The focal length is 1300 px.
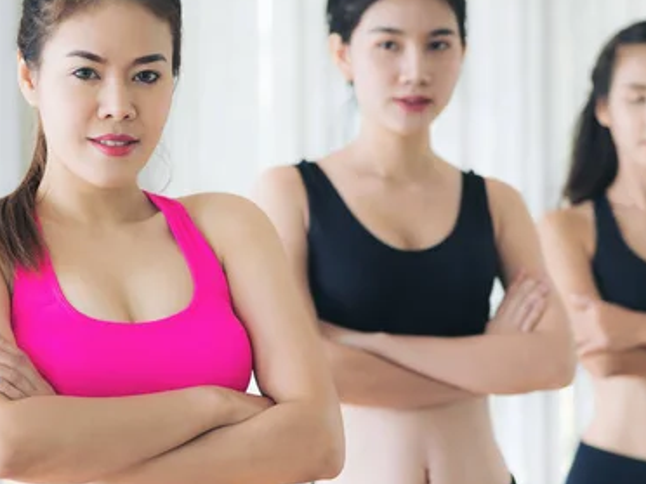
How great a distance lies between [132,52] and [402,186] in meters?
0.79

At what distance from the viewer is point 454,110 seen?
3461 millimetres

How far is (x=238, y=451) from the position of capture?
1.63 meters

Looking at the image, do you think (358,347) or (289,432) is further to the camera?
(358,347)

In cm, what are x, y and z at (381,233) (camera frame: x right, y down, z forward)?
(10, -2, 228)

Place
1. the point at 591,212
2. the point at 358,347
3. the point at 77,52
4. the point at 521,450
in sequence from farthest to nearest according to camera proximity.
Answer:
1. the point at 521,450
2. the point at 591,212
3. the point at 358,347
4. the point at 77,52

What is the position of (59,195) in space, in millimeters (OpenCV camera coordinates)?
(-354, -63, 1770)

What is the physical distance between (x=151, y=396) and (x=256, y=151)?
1.25 metres

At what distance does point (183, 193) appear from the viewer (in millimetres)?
2674

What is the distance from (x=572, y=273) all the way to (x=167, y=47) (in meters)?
1.29

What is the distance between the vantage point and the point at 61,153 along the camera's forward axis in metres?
1.70

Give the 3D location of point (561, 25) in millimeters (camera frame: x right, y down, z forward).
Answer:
(707, -643, 3808)

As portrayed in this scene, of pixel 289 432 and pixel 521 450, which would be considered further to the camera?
pixel 521 450

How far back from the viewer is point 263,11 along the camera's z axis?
2.81m

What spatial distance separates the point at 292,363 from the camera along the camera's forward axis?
5.69ft

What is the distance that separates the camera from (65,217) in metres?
1.77

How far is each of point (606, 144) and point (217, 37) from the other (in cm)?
92

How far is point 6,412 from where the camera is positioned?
1536mm

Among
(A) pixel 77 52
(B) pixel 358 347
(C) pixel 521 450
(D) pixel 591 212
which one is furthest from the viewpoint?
(C) pixel 521 450

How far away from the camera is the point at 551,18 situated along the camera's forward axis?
3786 millimetres

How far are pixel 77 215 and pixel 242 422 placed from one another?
1.22 feet

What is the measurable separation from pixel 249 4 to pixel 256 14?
0.10 feet

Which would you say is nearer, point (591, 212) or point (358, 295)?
point (358, 295)
